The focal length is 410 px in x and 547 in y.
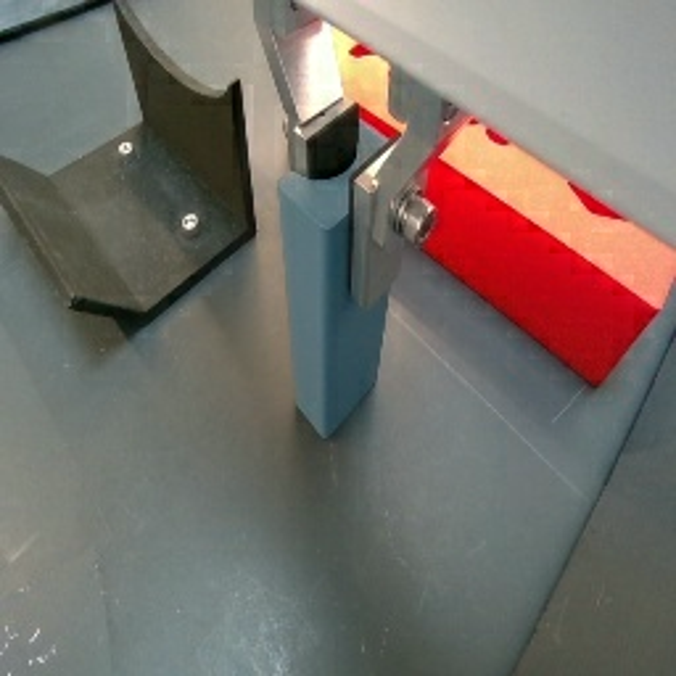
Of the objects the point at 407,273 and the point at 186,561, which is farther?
the point at 407,273

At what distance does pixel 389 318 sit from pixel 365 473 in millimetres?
71

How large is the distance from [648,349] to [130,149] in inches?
12.91

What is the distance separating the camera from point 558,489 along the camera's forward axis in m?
0.189

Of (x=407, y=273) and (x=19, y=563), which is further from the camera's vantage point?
(x=407, y=273)

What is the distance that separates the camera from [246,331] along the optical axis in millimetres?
223

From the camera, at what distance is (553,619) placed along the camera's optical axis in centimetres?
15.5

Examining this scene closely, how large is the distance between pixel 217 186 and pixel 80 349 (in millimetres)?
104

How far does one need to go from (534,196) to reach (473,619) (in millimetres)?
151

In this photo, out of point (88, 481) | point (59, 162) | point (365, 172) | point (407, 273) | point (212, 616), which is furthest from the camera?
point (59, 162)

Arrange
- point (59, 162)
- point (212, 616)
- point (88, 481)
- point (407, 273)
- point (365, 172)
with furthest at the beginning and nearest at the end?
point (59, 162), point (407, 273), point (88, 481), point (212, 616), point (365, 172)

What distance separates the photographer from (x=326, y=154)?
132mm

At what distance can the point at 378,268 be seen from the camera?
0.145 m

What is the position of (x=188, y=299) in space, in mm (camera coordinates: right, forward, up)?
(-80, 232, 16)

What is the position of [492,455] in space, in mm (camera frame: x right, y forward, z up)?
(77, 196, -42)

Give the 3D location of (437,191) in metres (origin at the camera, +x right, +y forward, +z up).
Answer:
(0.059, 0.228, 0.061)

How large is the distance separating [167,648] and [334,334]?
0.110 metres

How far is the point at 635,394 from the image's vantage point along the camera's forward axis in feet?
0.700

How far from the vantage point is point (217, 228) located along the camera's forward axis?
24.9 cm

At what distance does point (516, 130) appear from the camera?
6.8 cm

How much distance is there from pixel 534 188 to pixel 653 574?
135mm

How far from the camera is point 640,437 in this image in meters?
0.189

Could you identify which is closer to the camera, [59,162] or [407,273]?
[407,273]
